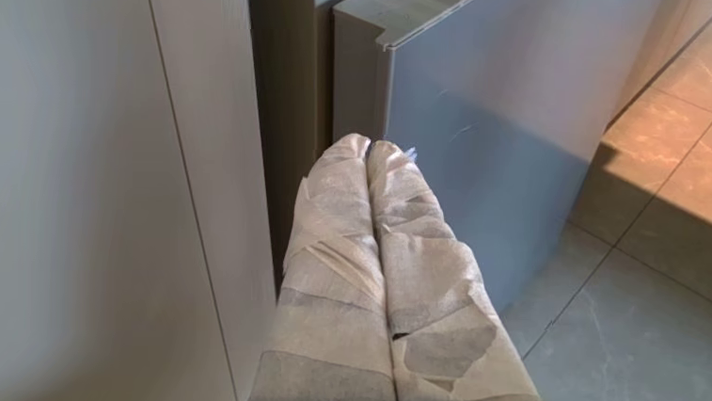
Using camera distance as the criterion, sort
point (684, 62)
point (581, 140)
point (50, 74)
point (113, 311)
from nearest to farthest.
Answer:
point (50, 74), point (113, 311), point (581, 140), point (684, 62)

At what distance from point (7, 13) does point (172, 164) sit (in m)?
0.147

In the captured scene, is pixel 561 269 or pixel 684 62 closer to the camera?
pixel 561 269

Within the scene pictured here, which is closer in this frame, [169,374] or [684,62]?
[169,374]

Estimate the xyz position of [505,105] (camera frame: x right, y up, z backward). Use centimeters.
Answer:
(12.9, 8.4, -56.3)

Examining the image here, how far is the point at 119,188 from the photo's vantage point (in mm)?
365

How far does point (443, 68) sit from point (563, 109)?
342mm

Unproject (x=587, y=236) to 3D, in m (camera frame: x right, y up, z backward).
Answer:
(0.458, -0.073, -1.287)

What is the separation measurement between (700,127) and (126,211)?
4.907 feet

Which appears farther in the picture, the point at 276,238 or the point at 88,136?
the point at 276,238

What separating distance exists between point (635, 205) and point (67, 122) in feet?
4.166

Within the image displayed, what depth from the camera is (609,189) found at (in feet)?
4.507

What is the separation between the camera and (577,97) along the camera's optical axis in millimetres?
736

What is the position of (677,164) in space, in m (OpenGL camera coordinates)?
(0.709, 0.081, -1.436)

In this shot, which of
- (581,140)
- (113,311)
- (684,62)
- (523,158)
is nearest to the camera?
(113,311)

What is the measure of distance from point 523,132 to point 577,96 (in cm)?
14.5

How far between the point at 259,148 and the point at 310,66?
7.4 centimetres

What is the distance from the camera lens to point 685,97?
1.595 metres

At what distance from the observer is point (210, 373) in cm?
57.2

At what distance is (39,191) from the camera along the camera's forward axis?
32.2 cm

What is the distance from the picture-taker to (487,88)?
20.16 inches

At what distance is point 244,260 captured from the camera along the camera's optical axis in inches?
20.33

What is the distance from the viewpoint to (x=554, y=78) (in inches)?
25.10
